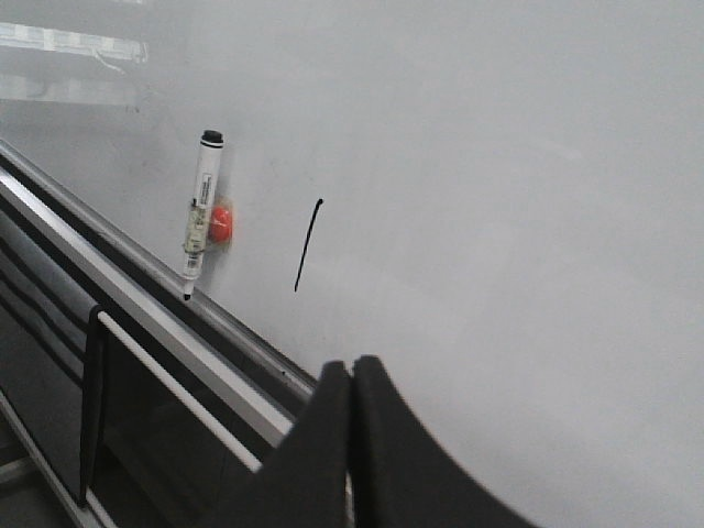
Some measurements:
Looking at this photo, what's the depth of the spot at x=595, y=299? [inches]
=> 9.5 inches
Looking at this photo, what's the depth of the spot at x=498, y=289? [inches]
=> 10.7 inches
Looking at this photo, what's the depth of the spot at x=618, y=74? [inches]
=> 8.8 inches
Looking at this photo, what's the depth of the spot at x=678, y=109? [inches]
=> 8.3 inches
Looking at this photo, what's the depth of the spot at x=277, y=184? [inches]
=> 14.4 inches
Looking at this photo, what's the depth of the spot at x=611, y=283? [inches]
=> 9.3 inches
